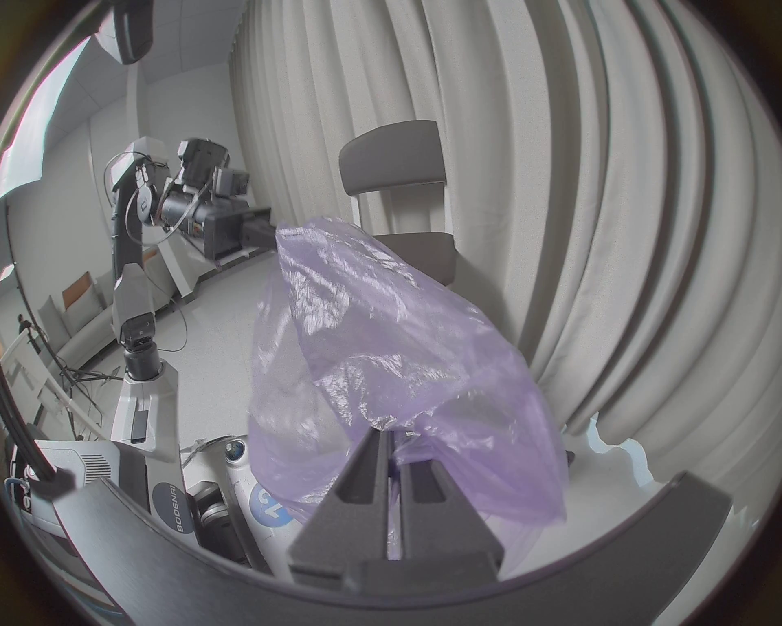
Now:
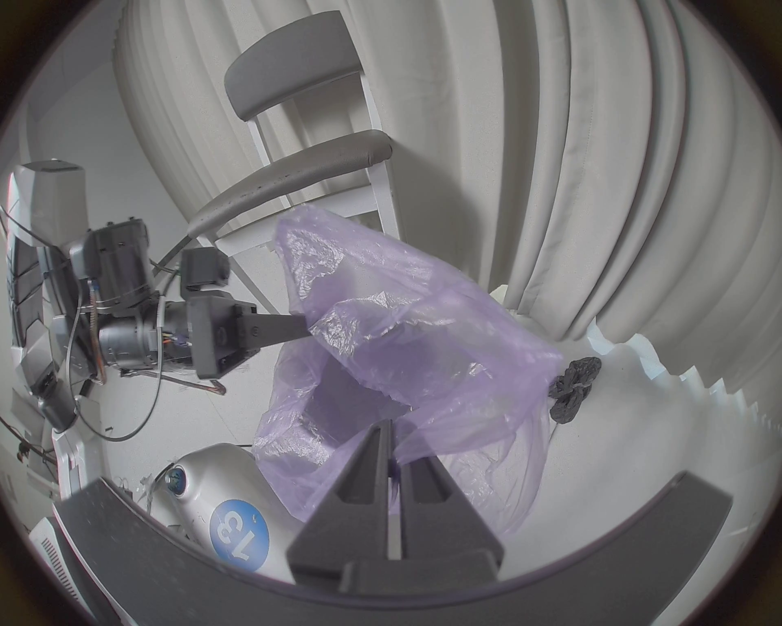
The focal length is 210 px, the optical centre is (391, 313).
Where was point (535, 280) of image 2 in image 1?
[546, 380]
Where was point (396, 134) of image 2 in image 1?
[461, 249]
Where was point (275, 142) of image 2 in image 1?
[369, 220]
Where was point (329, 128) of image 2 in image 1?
[412, 222]
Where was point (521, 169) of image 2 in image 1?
[547, 295]
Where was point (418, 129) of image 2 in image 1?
[478, 249]
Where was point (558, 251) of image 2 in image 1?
[565, 362]
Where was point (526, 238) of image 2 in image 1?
[542, 347]
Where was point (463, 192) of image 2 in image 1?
[504, 299]
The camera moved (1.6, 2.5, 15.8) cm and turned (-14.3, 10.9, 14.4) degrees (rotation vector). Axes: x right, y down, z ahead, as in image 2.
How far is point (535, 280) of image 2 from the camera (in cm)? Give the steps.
In image 1: (546, 380)
Lens distortion: too large to triangulate
Estimated depth ~ 40.3 cm
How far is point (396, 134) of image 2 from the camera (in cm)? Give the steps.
In image 1: (461, 249)
Lens distortion: too large to triangulate
Estimated depth ~ 34.5 cm
